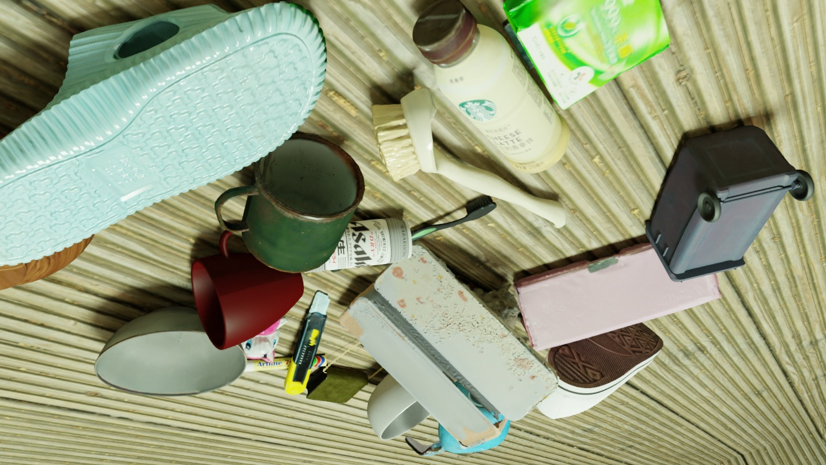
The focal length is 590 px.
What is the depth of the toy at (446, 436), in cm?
83.5
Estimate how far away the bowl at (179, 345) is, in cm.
62.7
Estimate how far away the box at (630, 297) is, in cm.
75.4
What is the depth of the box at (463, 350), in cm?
64.3
